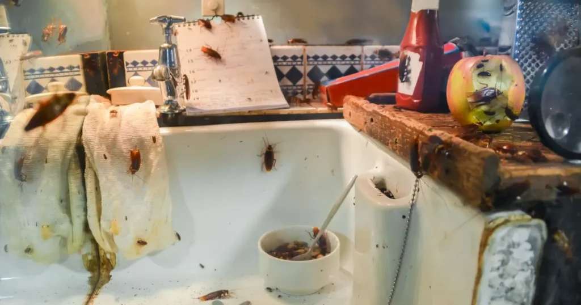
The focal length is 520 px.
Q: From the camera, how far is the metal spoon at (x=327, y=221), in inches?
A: Around 25.2 inches
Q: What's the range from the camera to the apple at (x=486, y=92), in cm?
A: Around 45.2 centimetres
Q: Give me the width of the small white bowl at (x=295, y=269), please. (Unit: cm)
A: Around 9.9 centimetres
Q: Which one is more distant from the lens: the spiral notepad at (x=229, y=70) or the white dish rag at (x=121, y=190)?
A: The spiral notepad
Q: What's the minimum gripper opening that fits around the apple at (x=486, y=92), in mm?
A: Around 69 millimetres
